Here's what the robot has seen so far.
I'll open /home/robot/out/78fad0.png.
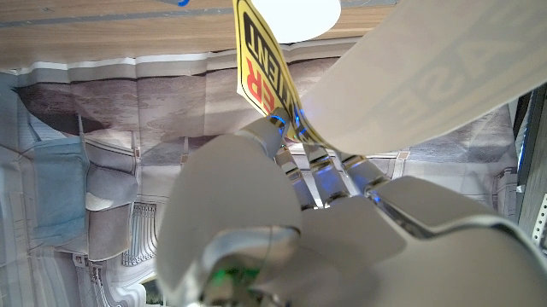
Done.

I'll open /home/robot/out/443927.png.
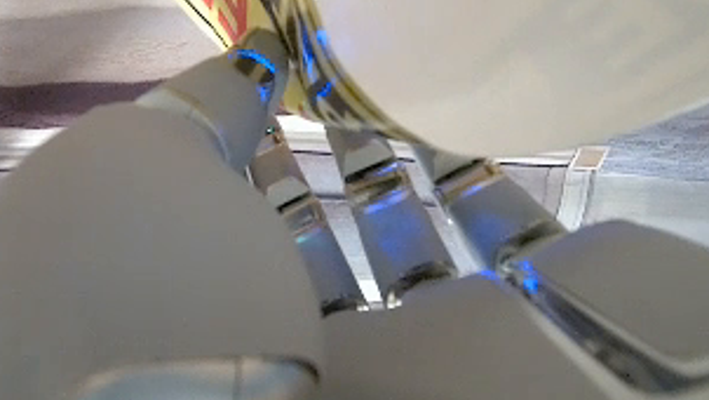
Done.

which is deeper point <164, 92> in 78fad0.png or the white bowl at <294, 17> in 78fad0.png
point <164, 92> in 78fad0.png
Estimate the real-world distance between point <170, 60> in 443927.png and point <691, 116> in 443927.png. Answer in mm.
Approximately 466 mm.
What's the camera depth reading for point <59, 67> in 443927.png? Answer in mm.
403 mm, roughly.
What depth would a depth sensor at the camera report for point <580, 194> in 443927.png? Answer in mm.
It's roughly 534 mm from the lens.
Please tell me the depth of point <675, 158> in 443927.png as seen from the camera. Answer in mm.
Its depth is about 544 mm.
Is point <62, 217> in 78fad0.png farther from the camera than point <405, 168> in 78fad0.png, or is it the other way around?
Point <62, 217> in 78fad0.png, I'd say.
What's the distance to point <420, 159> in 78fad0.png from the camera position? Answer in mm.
Approximately 510 mm.
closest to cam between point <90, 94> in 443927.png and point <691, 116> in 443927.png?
Point <90, 94> in 443927.png is closer.
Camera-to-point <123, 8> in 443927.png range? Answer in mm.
I'd say 407 mm.
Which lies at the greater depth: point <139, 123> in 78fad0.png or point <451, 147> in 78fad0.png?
Point <139, 123> in 78fad0.png is the more distant one.
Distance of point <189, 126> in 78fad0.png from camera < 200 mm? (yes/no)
No
